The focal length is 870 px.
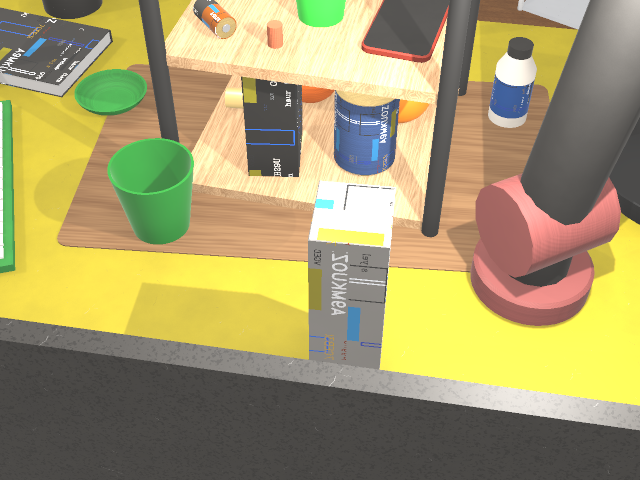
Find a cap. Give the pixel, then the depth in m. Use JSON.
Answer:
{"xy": [275, 34], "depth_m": 0.889}

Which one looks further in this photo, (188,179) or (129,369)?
(188,179)

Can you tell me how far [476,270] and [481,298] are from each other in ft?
0.10

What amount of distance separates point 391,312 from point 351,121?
0.730 ft

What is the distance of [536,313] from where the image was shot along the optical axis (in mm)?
869

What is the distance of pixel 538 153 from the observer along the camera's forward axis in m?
0.77

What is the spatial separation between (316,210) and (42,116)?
0.57 m

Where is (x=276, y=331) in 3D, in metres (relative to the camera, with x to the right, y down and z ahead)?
(-0.044, 0.093, 0.885)

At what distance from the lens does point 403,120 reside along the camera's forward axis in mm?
1071

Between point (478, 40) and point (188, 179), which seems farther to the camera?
point (478, 40)

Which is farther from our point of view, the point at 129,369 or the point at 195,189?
the point at 195,189

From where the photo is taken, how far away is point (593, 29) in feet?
2.14

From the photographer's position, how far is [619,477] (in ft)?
2.05

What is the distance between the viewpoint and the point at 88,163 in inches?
41.84

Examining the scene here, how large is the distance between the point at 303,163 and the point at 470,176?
0.664ft

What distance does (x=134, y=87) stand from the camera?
3.796 feet

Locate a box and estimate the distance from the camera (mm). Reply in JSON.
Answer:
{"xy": [349, 272], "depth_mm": 703}

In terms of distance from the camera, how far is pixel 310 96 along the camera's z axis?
109.3cm

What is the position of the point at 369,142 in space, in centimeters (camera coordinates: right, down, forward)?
(5.6, -11.1, 98.6)
